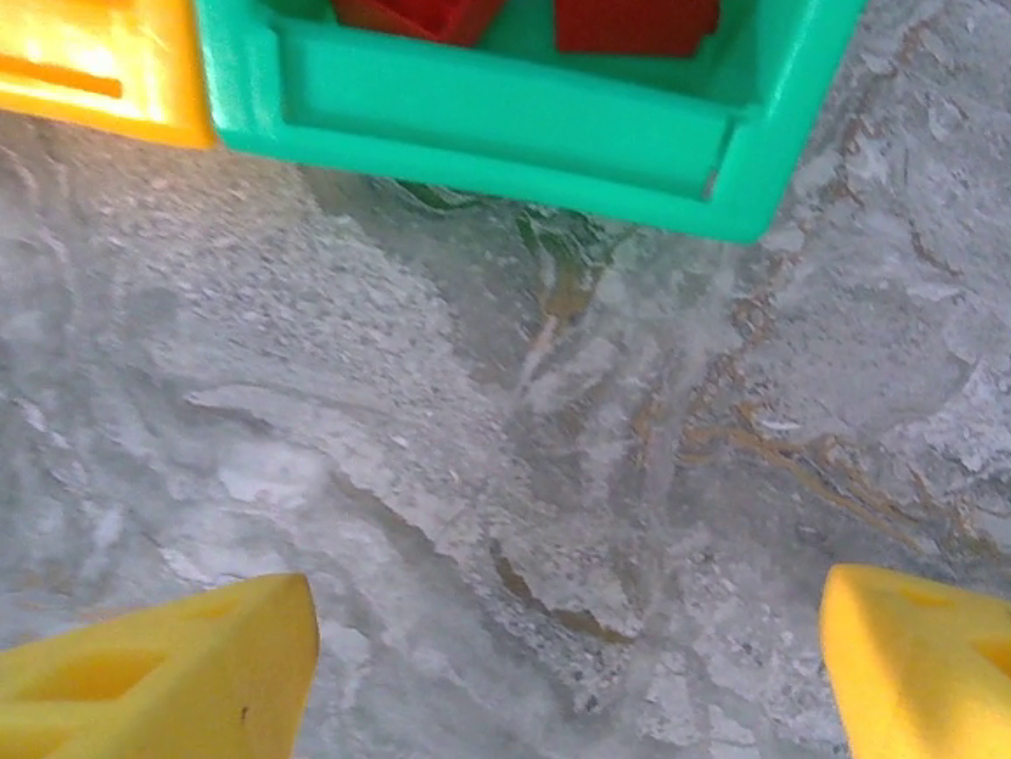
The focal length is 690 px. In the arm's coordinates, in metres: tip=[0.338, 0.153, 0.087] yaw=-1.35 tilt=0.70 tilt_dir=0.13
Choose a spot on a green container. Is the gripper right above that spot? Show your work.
Green container: pixel (677, 144)
Spot straight below the gripper: (545, 569)
Gap right in the picture ≈ 0.026 m
Gap up in the picture ≈ 0.087 m
Picture right, in the arm's axes = (cos(yaw), sin(yaw)) = (cos(-1.35), sin(-1.35)) = (0.219, -0.976)
Picture up, in the arm's axes = (-sin(yaw), cos(yaw)) = (0.976, 0.219)
Move = gap right · picture right + gap up · picture up = 0.026 · (0.219, -0.976) + 0.087 · (0.976, 0.219) = (0.091, -0.006) m
Target = tip + move = (0.338, 0.153) + (0.091, -0.006) = (0.429, 0.147) m
Distance to move = √(0.091² + (-0.006)²) = 0.091 m
Lined up (within 0.02 m)? 0.091 ≥ 0.02, so no
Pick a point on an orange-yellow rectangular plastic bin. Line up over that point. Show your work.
Orange-yellow rectangular plastic bin: pixel (102, 56)
Spot straight below the gripper: (545, 569)
Gap right in the picture ≈ -0.090 m
Gap up in the picture ≈ 0.102 m
Picture right, in the arm's axes = (cos(yaw), sin(yaw)) = (cos(-1.35), sin(-1.35)) = (0.219, -0.976)
Picture up, in the arm's axes = (-sin(yaw), cos(yaw)) = (0.976, 0.219)
Move = gap right · picture right + gap up · picture up = -0.090 · (0.219, -0.976) + 0.102 · (0.976, 0.219) = (0.080, 0.110) m
Target = tip + move = (0.338, 0.153) + (0.080, 0.110) = (0.418, 0.263) m
Distance to move = √(0.080² + 0.110²) = 0.136 m
Lined up to begin with (within 0.02 m)? 0.136 ≥ 0.02, so no
